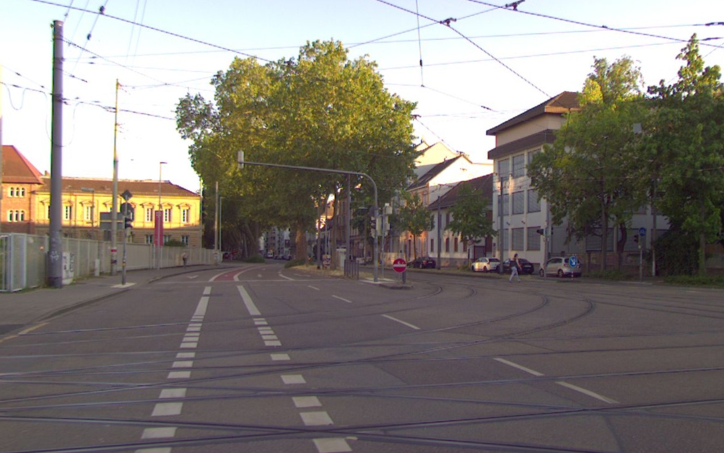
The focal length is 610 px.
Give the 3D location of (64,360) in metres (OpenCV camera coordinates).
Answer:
(-4.25, 1.84, 8.70)

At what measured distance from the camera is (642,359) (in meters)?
8.93

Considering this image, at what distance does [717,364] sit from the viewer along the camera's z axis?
28.1 feet

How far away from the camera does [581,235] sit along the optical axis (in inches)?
2158

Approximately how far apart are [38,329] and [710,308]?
709 inches

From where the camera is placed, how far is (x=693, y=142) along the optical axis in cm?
3540

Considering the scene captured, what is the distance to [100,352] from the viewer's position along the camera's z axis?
369 inches

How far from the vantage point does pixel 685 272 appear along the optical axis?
42.3 m

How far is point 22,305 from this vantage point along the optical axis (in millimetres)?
17089

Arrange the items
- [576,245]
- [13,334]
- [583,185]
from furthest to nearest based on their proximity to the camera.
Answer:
[576,245], [583,185], [13,334]

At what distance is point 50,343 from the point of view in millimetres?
10326

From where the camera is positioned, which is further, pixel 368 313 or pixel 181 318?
pixel 368 313

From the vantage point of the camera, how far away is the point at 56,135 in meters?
23.6

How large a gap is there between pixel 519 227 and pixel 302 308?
5075 cm

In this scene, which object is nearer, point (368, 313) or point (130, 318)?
point (130, 318)

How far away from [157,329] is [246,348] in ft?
11.4

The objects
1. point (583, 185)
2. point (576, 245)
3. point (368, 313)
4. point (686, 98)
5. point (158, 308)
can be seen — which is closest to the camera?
point (368, 313)

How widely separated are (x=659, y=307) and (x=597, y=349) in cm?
1044

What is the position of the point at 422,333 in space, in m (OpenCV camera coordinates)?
(1.17, 1.99, 11.85)

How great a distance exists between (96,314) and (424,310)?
862 cm

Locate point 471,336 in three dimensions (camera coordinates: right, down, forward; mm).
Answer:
(2046, 1990, 11523)

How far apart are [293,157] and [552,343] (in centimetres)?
3282

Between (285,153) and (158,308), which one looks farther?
(285,153)
